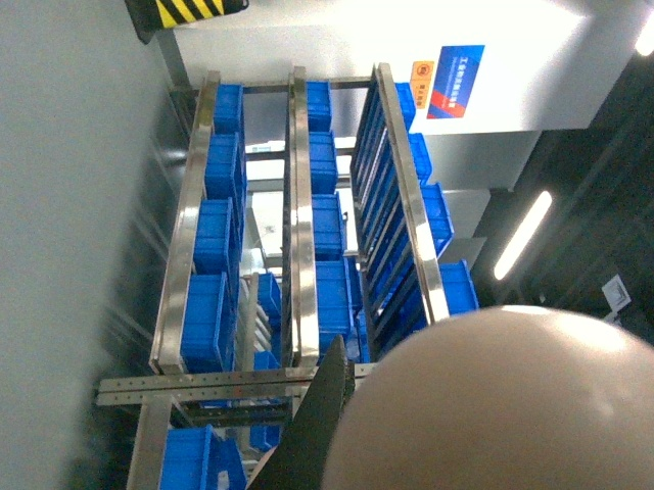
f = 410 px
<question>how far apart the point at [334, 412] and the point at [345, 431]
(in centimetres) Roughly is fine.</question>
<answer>1 cm.</answer>
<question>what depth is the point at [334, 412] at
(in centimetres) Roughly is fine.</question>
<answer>8 cm.</answer>
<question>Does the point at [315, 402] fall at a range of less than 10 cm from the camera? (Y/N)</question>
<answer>Y.</answer>
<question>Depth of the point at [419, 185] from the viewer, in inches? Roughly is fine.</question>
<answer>83 in.</answer>
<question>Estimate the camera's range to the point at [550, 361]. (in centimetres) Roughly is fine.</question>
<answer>7 cm.</answer>
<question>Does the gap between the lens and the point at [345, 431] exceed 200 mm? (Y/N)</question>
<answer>N.</answer>
